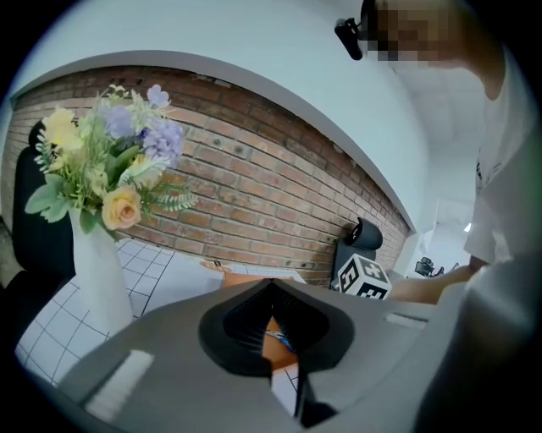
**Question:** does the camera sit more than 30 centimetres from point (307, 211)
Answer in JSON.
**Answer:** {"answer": true}

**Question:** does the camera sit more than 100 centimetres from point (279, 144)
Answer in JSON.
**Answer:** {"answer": false}

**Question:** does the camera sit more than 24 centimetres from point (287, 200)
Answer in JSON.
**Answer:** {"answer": true}

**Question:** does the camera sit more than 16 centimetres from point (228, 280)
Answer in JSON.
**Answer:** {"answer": true}

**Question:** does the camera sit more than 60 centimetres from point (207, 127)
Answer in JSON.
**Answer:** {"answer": false}

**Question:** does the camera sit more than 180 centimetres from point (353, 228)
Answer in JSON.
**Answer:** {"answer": false}

